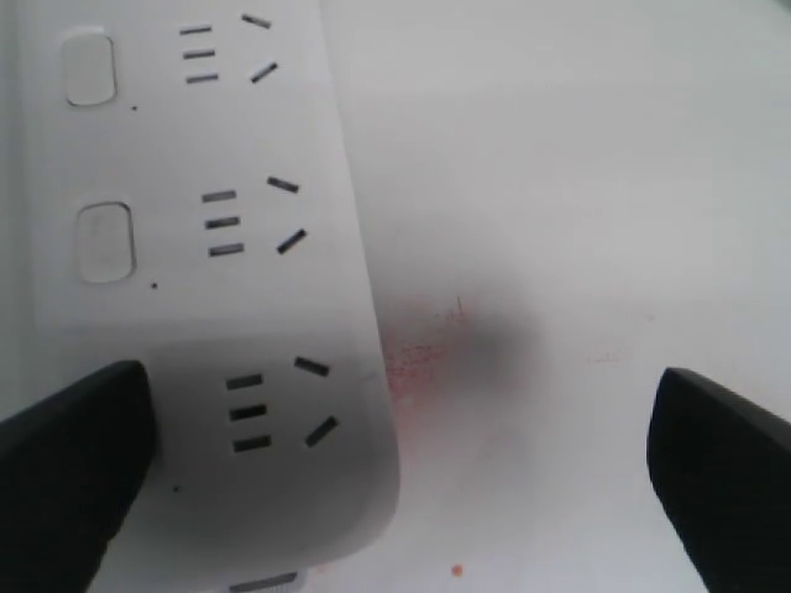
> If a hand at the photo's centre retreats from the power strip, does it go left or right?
right
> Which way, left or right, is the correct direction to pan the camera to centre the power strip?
left
